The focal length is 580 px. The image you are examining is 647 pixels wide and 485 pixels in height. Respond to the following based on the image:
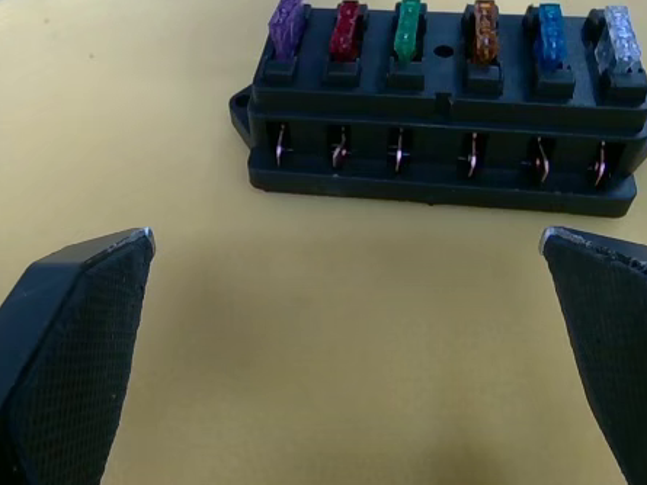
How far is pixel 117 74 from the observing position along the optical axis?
0.181m

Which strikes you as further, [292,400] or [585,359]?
[292,400]

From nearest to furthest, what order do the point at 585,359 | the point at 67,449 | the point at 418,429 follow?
the point at 67,449
the point at 585,359
the point at 418,429

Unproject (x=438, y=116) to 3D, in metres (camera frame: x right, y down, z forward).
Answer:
(0.027, -0.030, 0.138)

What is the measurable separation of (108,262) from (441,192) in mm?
91

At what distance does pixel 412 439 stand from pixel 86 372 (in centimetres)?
6.7

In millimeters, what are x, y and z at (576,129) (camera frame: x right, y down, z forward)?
(59, -26, 134)

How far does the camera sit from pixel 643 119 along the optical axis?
0.129 m

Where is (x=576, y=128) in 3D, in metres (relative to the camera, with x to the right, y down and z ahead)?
(0.058, -0.027, 0.134)

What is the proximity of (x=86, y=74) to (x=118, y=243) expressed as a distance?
117 mm

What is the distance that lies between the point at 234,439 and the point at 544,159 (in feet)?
0.312

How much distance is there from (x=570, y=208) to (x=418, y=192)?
38mm

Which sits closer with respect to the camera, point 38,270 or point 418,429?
point 38,270

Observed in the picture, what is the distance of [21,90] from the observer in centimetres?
17.9

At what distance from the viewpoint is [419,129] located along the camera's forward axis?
5.46 inches

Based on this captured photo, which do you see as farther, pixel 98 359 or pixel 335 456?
pixel 335 456

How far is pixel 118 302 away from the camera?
85mm

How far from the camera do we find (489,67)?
0.133m

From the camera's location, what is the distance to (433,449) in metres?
0.113

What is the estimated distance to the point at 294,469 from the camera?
112 millimetres

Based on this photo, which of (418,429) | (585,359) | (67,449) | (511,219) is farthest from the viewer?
(511,219)

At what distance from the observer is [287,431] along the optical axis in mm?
116

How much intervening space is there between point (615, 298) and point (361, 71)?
0.081 metres
